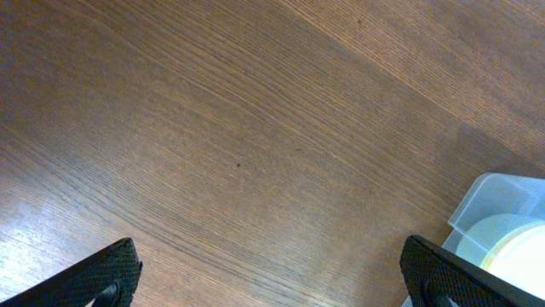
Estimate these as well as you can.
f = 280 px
Range to the spot at (147, 115)? Use inches. Round it. Use a full sentence. Answer: The range from the camera to the spot at (147, 115) is 11 inches.
Say how far the spot at (171, 236) is from the container at (502, 198). Use inches. Round it. Use a full sentence. Answer: The straight-line distance between the spot at (171, 236) and the container at (502, 198) is 14 inches.
the camera and the container at (502, 198) less than 30 inches apart? (yes/no) Answer: Yes
Could you estimate how far the spot at (95, 247) is from the camera? Use inches. Round it. Use a full sentence. Answer: The spot at (95, 247) is at a depth of 11 inches.
How far is the spot at (371, 159) away from the spot at (95, 247)? Use inches. Round it. Use a full sentence. Answer: Measured in 3D, the distance from the spot at (371, 159) to the spot at (95, 247) is 12 inches.
How far does the spot at (312, 57) lie from the point of view of this shot? Use inches. Round it. Use a full sentence. Answer: In this image, the depth of the spot at (312, 57) is roughly 11 inches.
